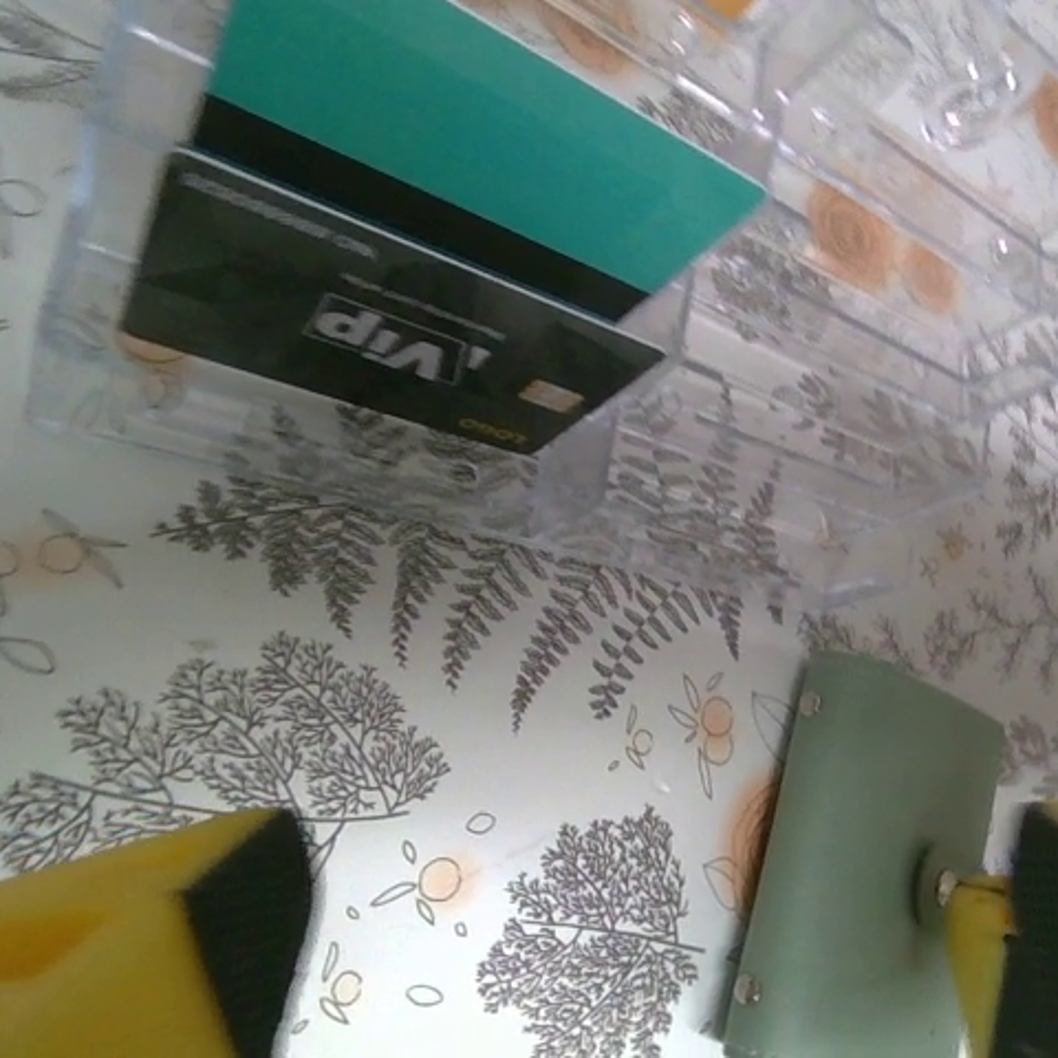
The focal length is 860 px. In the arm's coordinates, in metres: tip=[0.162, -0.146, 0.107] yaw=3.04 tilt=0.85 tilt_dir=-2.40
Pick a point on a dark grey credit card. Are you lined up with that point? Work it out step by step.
Dark grey credit card: at (261, 281)
Where the gripper would land if lowered vertically: (360, 763)
Offset right in the image ≈ -0.030 m
Offset up in the image ≈ 0.082 m
Image right, in the arm's axes = (cos(yaw), sin(yaw)) = (cos(3.04), sin(3.04)) = (-0.995, 0.101)
Image up, in the arm's axes = (-sin(yaw), cos(yaw)) = (-0.101, -0.995)
Move = offset right × image right + offset up × image up = -0.030 × (-0.995, 0.101) + 0.082 × (-0.101, -0.995) = (0.022, -0.085) m
New position = tip + move = (0.162, -0.146) + (0.022, -0.085) = (0.184, -0.231) m
Length of the move = √(0.022² + (-0.085)²) = 0.088 m
Lined up (within 0.02 m)? 0.088 ≥ 0.02, so no
